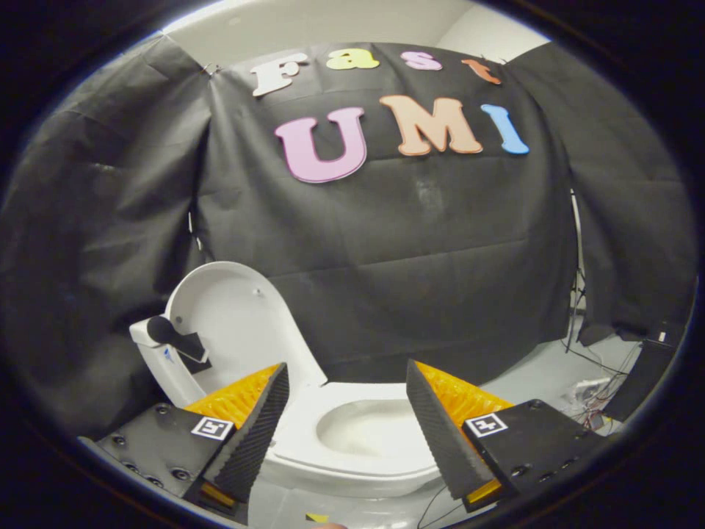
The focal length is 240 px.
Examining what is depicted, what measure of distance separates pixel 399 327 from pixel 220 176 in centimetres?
85.8

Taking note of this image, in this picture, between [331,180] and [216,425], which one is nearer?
[216,425]

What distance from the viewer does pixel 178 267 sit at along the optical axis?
0.571 metres

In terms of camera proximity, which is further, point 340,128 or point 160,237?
point 340,128

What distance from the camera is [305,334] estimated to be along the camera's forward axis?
0.755 metres

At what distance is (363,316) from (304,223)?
0.383 m

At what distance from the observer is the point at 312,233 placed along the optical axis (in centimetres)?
73.2

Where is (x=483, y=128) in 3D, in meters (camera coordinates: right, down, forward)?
(0.492, -0.595, 0.668)

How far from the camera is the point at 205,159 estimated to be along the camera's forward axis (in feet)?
2.252

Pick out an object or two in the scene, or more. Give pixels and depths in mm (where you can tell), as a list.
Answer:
- tank (160,364): 254 mm
- lid (229,323)
- bowl (364,430)
- toilet (346,455)
- pale floor (537,375): 679 mm

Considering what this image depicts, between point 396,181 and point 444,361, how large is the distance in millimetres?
725

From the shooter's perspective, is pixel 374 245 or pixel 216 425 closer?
pixel 216 425

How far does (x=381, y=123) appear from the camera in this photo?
0.665 meters

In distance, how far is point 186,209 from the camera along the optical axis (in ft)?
2.076

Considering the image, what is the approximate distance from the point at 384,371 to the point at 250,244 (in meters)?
0.680

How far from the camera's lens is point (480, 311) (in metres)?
0.735

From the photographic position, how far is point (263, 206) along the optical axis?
28.76 inches

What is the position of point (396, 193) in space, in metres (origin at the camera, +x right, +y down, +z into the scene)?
(0.137, -0.252, 0.706)
